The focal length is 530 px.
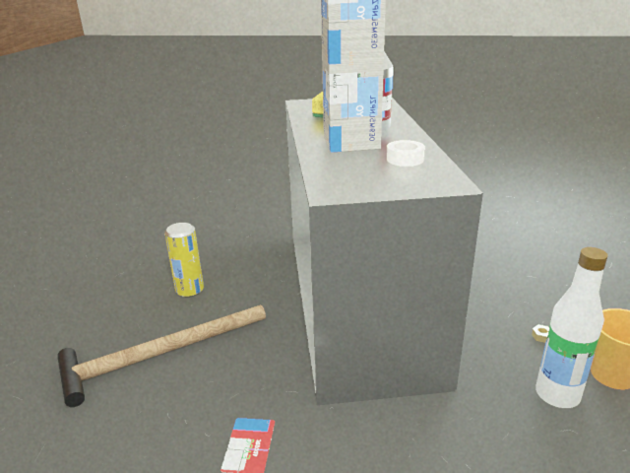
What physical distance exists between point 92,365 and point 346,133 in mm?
514

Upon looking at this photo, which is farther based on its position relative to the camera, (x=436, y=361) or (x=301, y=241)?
(x=301, y=241)

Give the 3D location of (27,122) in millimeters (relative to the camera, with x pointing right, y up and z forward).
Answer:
(-1131, 447, 2073)

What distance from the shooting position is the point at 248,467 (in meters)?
0.660

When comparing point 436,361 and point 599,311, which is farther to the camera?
point 436,361

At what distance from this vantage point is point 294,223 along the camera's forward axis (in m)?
1.142

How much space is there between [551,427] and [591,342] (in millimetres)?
127

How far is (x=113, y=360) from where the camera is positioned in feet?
2.659

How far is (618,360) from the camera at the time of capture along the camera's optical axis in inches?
28.70

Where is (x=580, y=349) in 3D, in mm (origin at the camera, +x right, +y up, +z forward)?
(342, -145, 680)

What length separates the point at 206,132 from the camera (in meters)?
1.892

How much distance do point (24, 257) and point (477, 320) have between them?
3.094ft

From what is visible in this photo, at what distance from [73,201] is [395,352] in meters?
1.039

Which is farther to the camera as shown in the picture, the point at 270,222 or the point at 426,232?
the point at 270,222

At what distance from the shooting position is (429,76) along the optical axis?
259.3 cm

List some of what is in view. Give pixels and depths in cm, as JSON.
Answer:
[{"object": "card", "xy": [248, 446], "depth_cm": 68.8}, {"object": "can", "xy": [184, 259], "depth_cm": 94.9}, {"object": "bottle", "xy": [573, 334], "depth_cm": 67.4}]

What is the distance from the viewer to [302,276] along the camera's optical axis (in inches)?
40.64

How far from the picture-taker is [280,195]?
138.9cm
